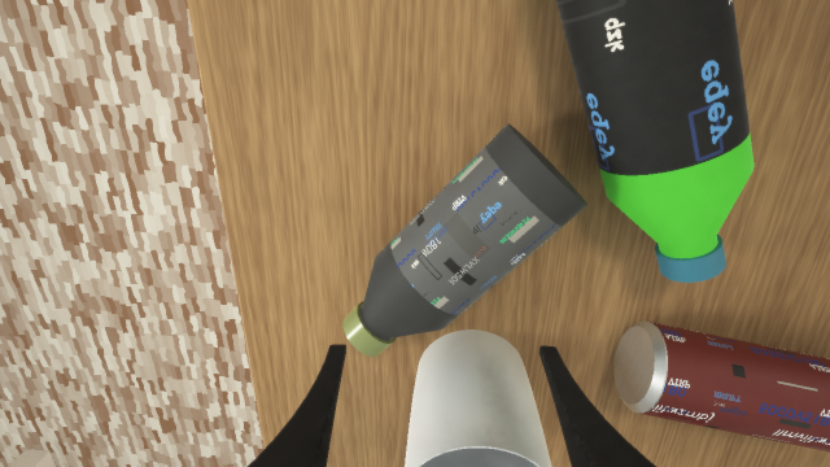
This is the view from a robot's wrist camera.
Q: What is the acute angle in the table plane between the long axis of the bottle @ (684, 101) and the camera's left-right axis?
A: 68 degrees
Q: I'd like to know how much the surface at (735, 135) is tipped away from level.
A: 33 degrees
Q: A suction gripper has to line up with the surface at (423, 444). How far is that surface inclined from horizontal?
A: 90 degrees
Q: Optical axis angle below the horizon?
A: 66 degrees
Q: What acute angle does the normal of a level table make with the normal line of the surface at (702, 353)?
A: 65 degrees
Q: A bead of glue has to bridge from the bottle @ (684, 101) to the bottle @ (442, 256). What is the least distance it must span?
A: 1.0 centimeters
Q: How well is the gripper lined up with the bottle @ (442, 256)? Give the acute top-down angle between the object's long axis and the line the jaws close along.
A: 48 degrees
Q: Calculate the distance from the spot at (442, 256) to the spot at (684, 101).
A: 11.8 centimeters
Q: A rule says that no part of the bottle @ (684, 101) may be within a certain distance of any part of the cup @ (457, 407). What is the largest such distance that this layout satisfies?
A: 9.7 centimeters
